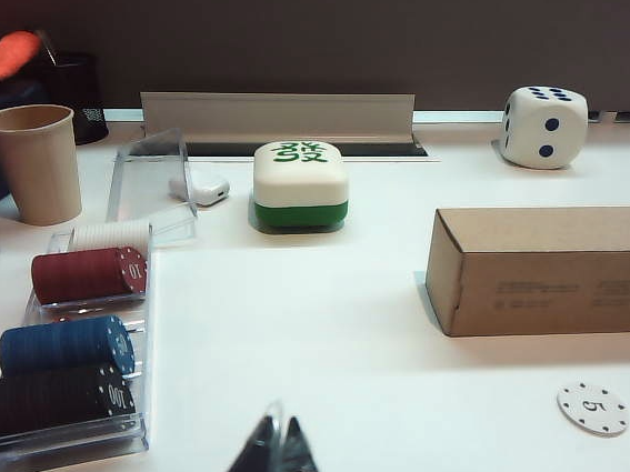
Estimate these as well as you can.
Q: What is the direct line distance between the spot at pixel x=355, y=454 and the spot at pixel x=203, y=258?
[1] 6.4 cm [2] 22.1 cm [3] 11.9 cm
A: [2] 22.1 cm
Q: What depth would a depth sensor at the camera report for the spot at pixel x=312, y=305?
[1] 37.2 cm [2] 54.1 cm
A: [1] 37.2 cm
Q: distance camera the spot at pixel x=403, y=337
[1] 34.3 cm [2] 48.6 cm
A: [1] 34.3 cm
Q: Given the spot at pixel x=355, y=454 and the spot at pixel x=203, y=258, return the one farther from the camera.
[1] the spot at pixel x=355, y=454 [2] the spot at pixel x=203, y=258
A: [2] the spot at pixel x=203, y=258
